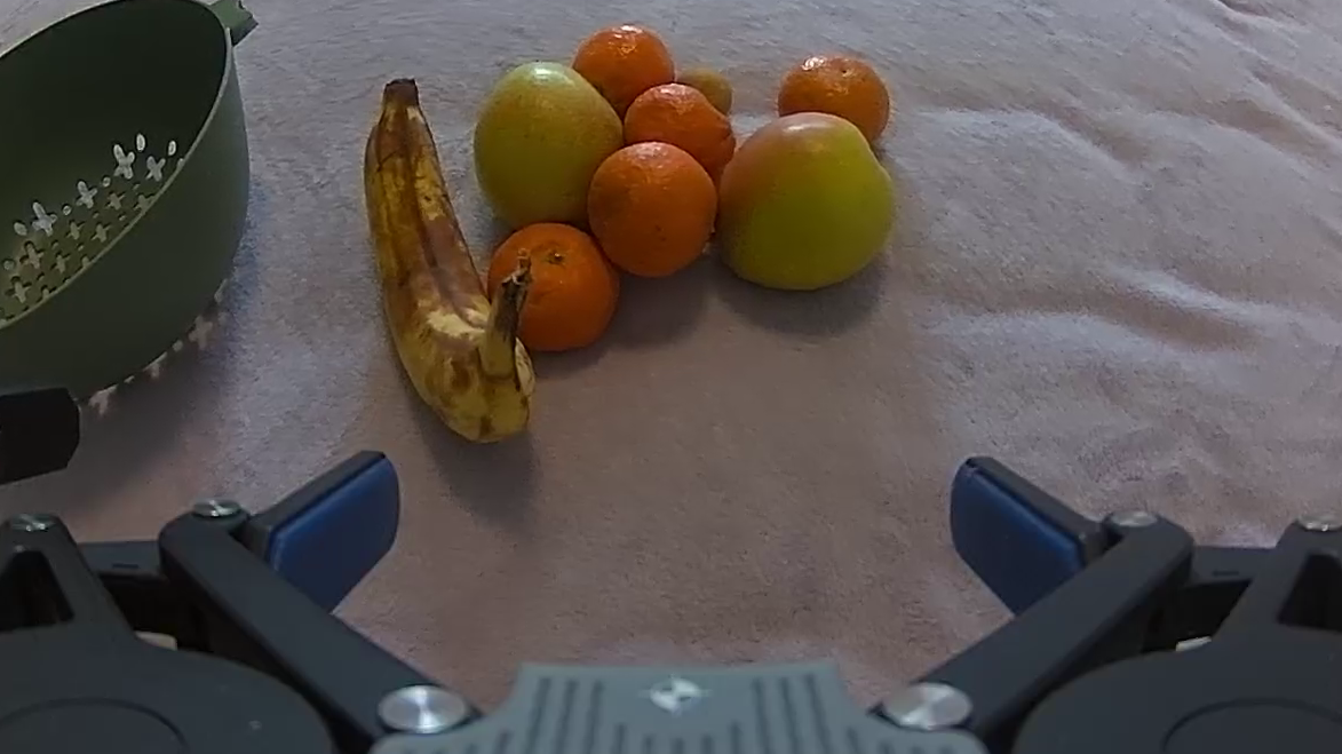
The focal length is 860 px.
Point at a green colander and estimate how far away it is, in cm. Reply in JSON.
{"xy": [60, 197], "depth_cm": 35.2}
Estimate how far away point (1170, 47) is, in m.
0.417
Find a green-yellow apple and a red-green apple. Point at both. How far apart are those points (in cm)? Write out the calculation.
Green-yellow apple: at (546, 142), depth ≈ 31.2 cm
Red-green apple: at (806, 197), depth ≈ 29.1 cm
Difference across the image ≈ 9.5 cm
Depth difference = 31.2 − 29.1 = 2.1 cm
Distance = √(difference across the image² + depth difference²) = √(9.5² + 2.1²) = 9.7 cm
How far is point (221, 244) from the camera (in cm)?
28.9
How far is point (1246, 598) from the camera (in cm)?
6.8
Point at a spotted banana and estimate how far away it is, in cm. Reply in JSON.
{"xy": [439, 256], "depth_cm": 29.7}
